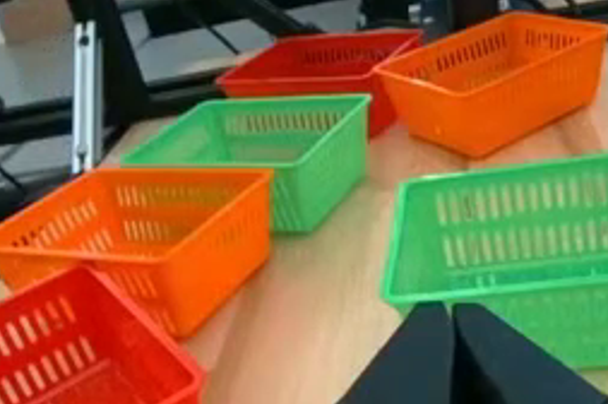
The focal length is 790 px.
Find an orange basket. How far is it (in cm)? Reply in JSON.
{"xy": [472, 92], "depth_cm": 51.6}
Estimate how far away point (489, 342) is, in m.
0.09
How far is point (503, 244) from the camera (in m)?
0.41
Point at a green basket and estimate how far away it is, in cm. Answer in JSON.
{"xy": [594, 244], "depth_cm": 40.5}
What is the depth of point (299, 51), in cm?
70.2
